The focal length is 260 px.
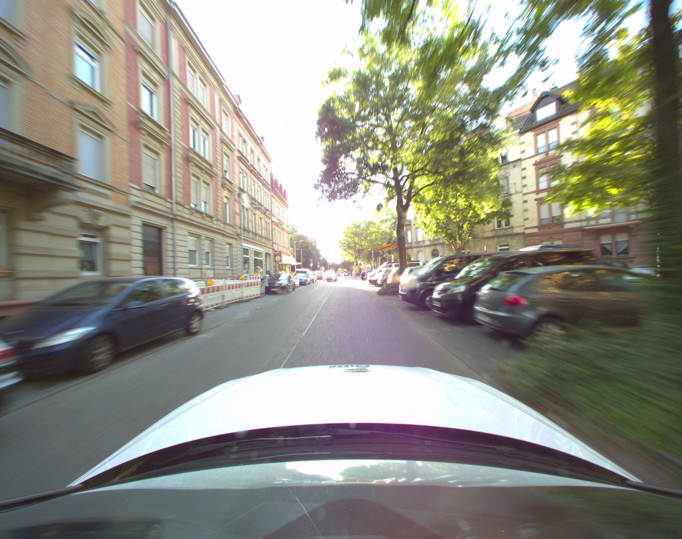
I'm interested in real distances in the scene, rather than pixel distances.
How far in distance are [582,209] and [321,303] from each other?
1239 centimetres

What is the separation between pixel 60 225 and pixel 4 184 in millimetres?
1762

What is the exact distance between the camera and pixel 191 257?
16.4 m

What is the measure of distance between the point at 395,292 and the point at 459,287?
24.8ft

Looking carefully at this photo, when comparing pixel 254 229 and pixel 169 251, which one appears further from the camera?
pixel 254 229

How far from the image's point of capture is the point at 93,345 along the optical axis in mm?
4205

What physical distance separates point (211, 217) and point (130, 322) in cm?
1484

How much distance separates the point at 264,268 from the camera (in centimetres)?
2962

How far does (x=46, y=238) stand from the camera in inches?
315

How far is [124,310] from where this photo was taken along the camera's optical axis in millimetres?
4864

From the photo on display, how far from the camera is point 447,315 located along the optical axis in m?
6.75

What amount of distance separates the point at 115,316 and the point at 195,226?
13.0 metres

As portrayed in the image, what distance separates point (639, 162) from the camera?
2.80 meters

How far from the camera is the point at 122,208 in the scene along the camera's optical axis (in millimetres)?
10896

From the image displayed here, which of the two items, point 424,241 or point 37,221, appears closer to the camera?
point 37,221

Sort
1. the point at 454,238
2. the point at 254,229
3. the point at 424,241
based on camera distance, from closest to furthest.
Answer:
the point at 254,229 → the point at 454,238 → the point at 424,241

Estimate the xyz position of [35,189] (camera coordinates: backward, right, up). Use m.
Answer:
(-7.56, -9.19, 2.29)

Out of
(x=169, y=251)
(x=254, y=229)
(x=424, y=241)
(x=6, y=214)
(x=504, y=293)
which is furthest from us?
(x=424, y=241)

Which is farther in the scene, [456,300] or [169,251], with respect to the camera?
[169,251]

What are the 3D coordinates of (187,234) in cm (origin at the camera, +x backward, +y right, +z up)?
(-1525, -946, 197)

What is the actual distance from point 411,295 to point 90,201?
12.3 meters

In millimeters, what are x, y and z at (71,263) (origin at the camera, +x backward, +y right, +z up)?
(-8849, -9512, 158)

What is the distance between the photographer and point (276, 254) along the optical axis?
33.5 metres
